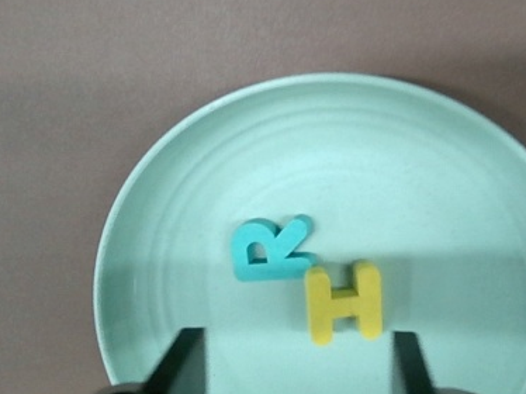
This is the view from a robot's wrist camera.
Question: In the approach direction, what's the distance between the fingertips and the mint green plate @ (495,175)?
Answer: About 1.7 inches

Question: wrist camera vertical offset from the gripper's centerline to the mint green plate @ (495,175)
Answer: Up by 2.2 inches

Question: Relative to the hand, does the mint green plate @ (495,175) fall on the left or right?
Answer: Right

